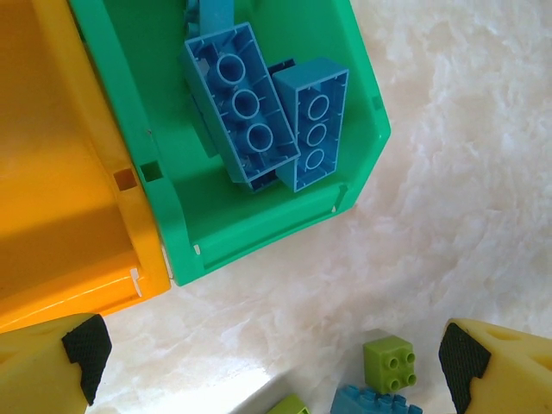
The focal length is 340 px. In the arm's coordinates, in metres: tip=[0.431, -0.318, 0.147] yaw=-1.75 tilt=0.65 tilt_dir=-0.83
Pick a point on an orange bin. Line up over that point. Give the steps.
Orange bin: at (60, 215)
Spot straight below the gripper: (199, 283)
Offset right in the image ≈ -0.068 m
Offset up in the image ≈ 0.035 m
Image right, in the arm's axes = (cos(yaw), sin(yaw)) = (cos(-1.75), sin(-1.75)) = (-0.178, -0.984)
Image up, in the arm's axes = (-sin(yaw), cos(yaw)) = (0.984, -0.178)
Move = offset right × image right + offset up × image up = -0.068 × (-0.178, -0.984) + 0.035 × (0.984, -0.178) = (0.047, 0.061) m
Goal = tip + move = (0.431, -0.318) + (0.047, 0.061) = (0.478, -0.257) m
Distance to move = √(0.047² + 0.061²) = 0.077 m
Lined up before moving (within 0.02 m)? 0.077 ≥ 0.02, so no
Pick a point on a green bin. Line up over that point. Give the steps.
Green bin: at (259, 228)
Spot straight below the gripper: (199, 283)
Offset right in the image ≈ 0.032 m
Offset up in the image ≈ 0.028 m
Image right, in the arm's axes = (cos(yaw), sin(yaw)) = (cos(-1.75), sin(-1.75)) = (-0.178, -0.984)
Image up, in the arm's axes = (-sin(yaw), cos(yaw)) = (0.984, -0.178)
Move = offset right × image right + offset up × image up = 0.032 × (-0.178, -0.984) + 0.028 × (0.984, -0.178) = (0.022, -0.036) m
Goal = tip + move = (0.431, -0.318) + (0.022, -0.036) = (0.453, -0.354) m
Distance to move = √(0.022² + (-0.036)²) = 0.042 m
Lined up before moving (within 0.02 m)? 0.042 ≥ 0.02, so no
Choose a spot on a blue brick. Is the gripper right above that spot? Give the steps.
Blue brick: at (372, 401)
Spot straight below the gripper: (199, 283)
Offset right in the image ≈ 0.127 m
Offset up in the image ≈ -0.094 m
Image right, in the arm's axes = (cos(yaw), sin(yaw)) = (cos(-1.75), sin(-1.75)) = (-0.178, -0.984)
Image up, in the arm's axes = (-sin(yaw), cos(yaw)) = (0.984, -0.178)
Move = offset right × image right + offset up × image up = 0.127 × (-0.178, -0.984) + (-0.094) × (0.984, -0.178) = (-0.115, -0.108) m
Goal = tip + move = (0.431, -0.318) + (-0.115, -0.108) = (0.316, -0.426) m
Distance to move = √((-0.115)² + (-0.108)²) = 0.158 m
Lined up (within 0.02 m)? 0.158 ≥ 0.02, so no
